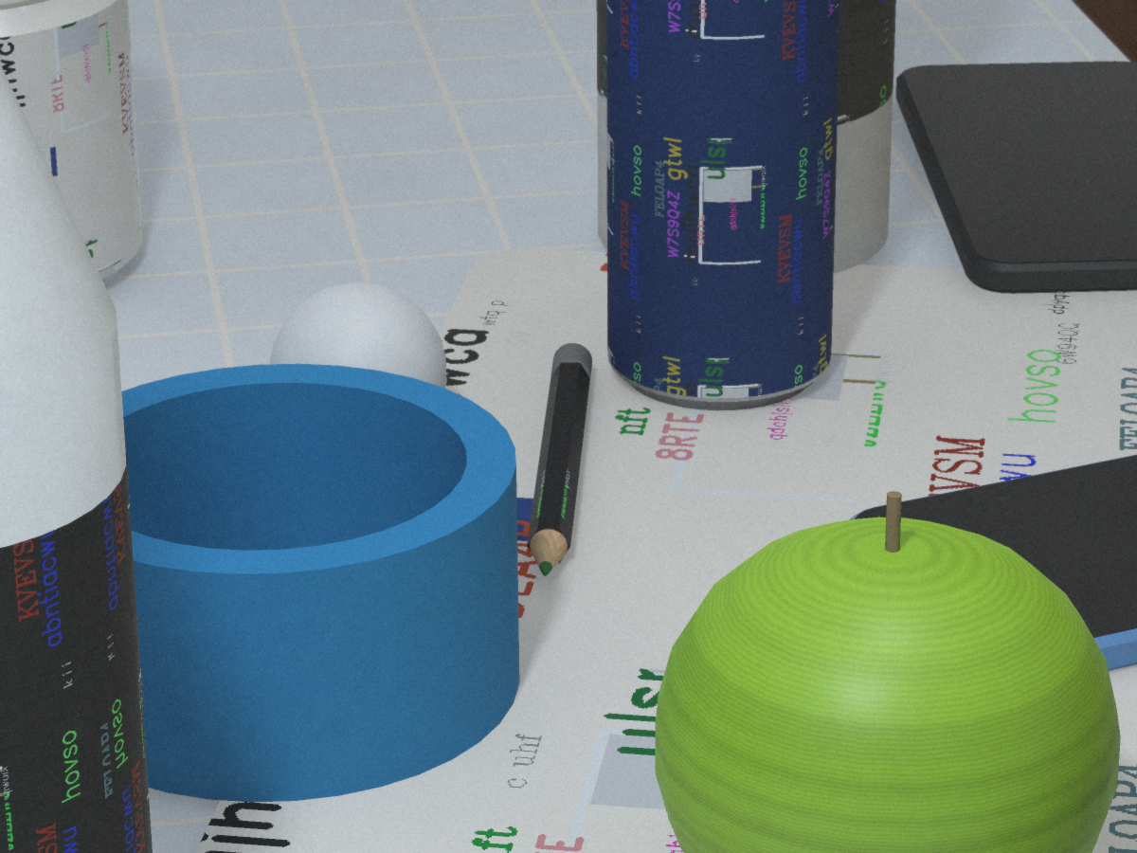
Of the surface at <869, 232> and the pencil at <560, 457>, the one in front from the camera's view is the pencil at <560, 457>.
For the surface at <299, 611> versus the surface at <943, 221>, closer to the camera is the surface at <299, 611>.
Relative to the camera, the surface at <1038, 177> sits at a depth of 938 mm.
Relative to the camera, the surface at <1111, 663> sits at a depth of 706 mm.
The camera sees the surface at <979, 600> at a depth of 585 mm.
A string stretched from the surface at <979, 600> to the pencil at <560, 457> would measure 209 mm.
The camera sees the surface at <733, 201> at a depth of 798 mm.
